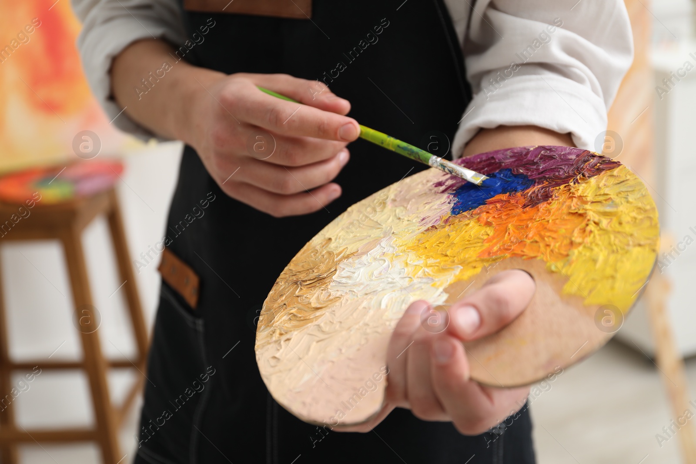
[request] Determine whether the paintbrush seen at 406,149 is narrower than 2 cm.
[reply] yes
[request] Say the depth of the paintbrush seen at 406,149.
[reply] about 56.7 cm
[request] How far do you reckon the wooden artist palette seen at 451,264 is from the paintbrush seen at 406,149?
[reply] about 10.1 cm
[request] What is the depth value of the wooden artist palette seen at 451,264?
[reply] about 50.9 cm
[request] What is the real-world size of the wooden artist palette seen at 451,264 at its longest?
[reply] about 26.8 cm
